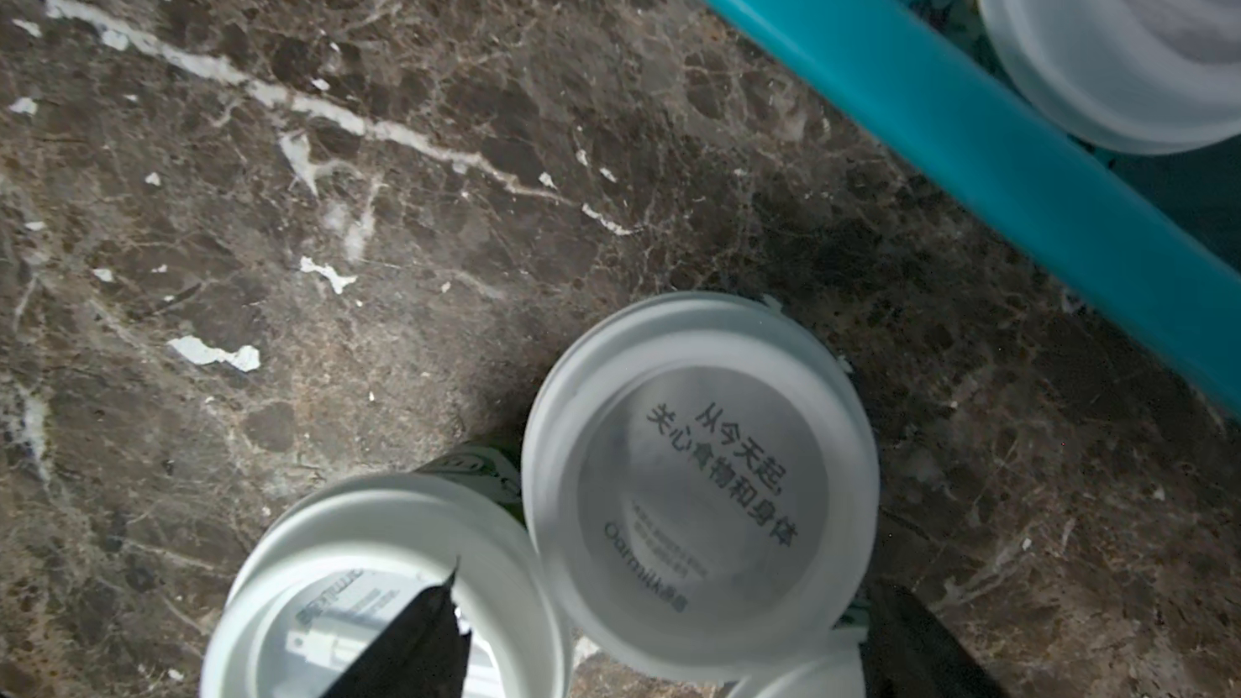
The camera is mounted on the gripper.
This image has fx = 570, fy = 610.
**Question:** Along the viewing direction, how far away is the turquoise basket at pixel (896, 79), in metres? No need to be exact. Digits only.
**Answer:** 0.07

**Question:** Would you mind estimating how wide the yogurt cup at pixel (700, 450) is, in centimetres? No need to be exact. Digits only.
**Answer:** 7

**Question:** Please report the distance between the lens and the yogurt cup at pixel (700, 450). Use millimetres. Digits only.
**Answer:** 114

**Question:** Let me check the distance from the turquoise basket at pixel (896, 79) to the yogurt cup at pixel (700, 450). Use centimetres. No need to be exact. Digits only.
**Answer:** 7

